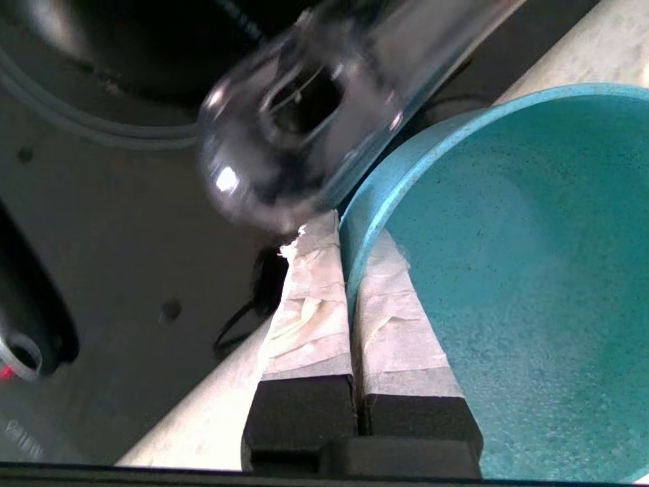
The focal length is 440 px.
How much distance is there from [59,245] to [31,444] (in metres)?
0.10

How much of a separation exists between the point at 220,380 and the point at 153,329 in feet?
0.14

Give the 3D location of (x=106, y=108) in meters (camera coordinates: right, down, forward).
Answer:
(-0.100, -0.062, 0.195)

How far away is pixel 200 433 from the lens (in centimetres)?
21.9

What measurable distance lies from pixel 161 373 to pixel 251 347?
4.6 centimetres

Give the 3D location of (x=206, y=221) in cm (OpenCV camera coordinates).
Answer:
(-5.5, -1.0, 20.1)

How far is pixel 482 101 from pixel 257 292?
0.13 m

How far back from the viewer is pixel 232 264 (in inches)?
8.05

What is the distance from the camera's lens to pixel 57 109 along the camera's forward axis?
0.633ft

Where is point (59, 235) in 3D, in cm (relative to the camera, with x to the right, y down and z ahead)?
(-12.6, -0.4, 20.0)

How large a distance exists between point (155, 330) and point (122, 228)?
0.05m

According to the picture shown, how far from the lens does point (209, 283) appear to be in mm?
205

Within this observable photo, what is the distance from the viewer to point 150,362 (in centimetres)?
20.9

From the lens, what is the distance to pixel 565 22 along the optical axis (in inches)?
7.85

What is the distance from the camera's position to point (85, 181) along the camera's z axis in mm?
196

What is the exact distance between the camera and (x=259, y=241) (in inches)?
8.01

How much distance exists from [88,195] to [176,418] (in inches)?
4.66

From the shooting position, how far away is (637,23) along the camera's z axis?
0.647 ft
